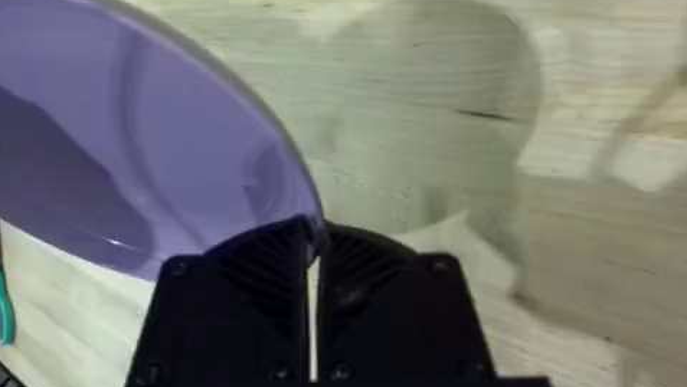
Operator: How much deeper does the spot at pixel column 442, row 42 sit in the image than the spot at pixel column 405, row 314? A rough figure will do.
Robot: Approximately 145 mm
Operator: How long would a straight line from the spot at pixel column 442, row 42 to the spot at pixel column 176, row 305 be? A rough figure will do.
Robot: Approximately 220 mm
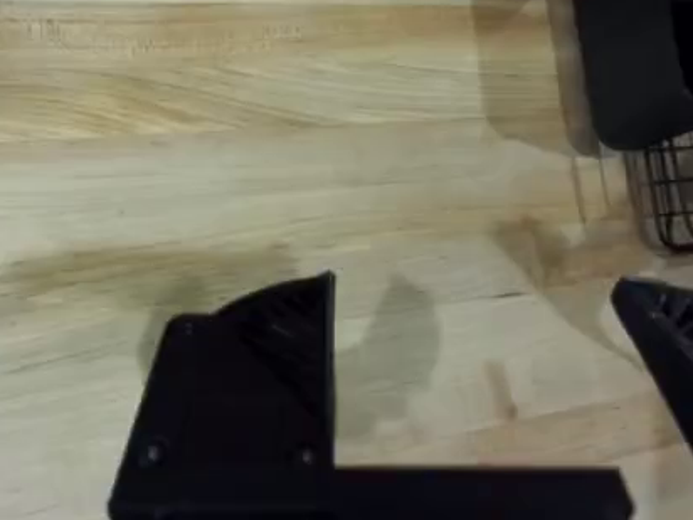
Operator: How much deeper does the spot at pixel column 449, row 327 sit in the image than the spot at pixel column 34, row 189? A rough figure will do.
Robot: Approximately 72 mm
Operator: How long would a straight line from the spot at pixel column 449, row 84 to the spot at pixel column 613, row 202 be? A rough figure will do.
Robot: Approximately 166 mm
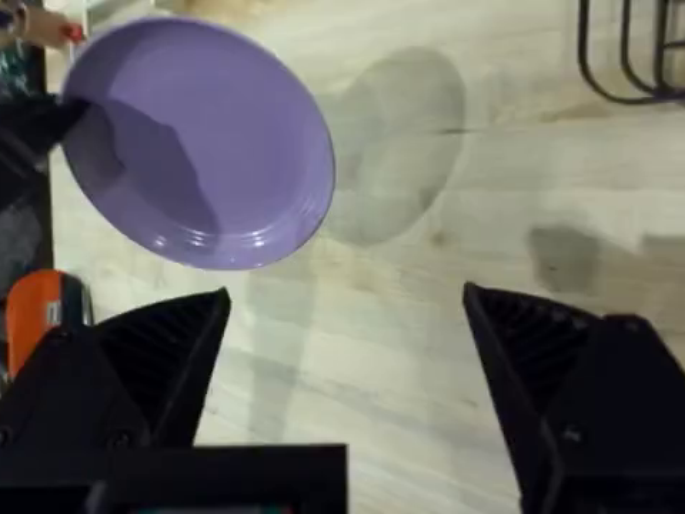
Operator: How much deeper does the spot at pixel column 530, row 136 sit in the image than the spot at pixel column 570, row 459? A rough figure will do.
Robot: Approximately 259 mm
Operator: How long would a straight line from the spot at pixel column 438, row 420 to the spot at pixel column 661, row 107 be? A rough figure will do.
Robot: Approximately 277 mm
